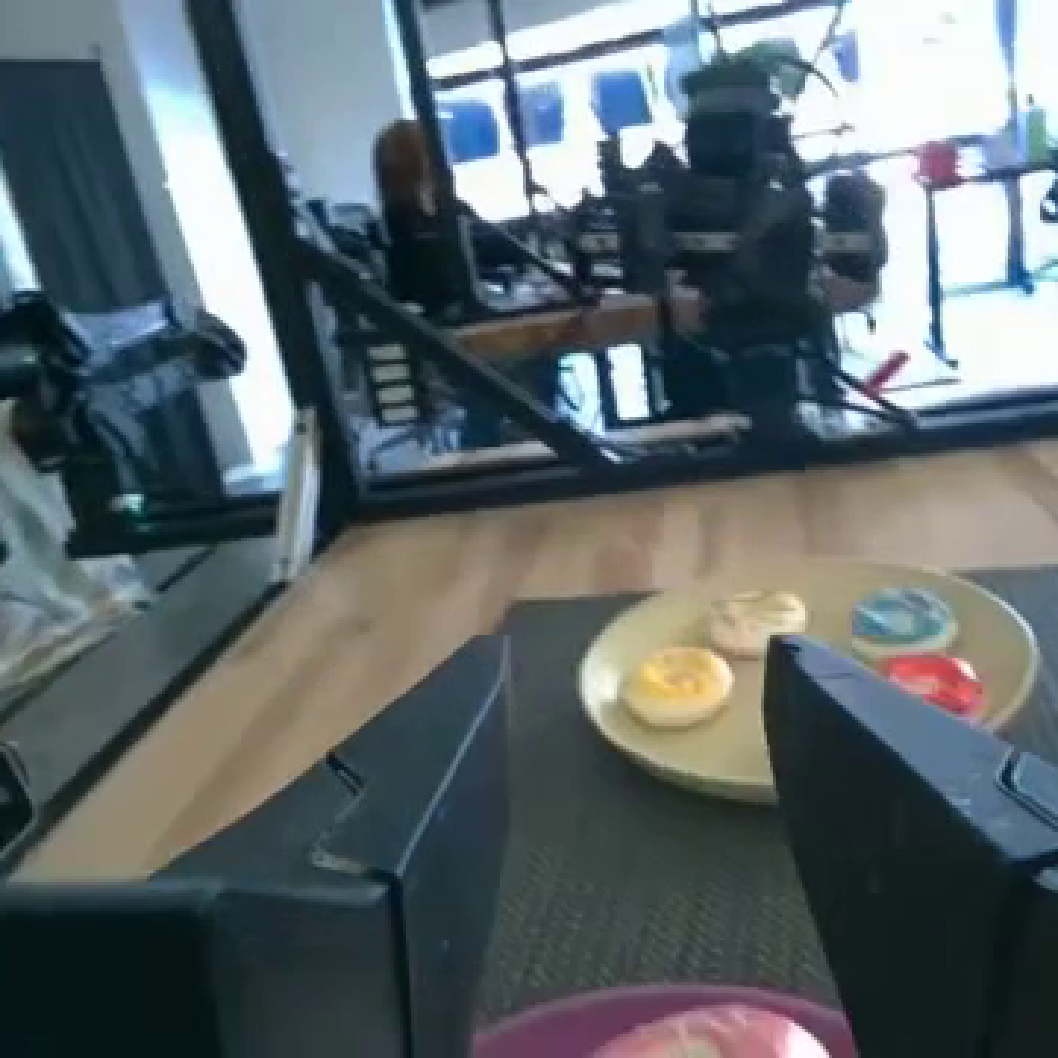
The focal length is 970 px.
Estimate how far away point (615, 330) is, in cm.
176.3
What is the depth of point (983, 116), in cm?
343.2
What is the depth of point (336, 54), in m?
3.001
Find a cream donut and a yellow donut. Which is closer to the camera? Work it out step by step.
Cream donut: at (742, 618), depth ≈ 48.5 cm
Yellow donut: at (677, 686), depth ≈ 44.1 cm
Depths: 44.1 < 48.5
Answer: yellow donut
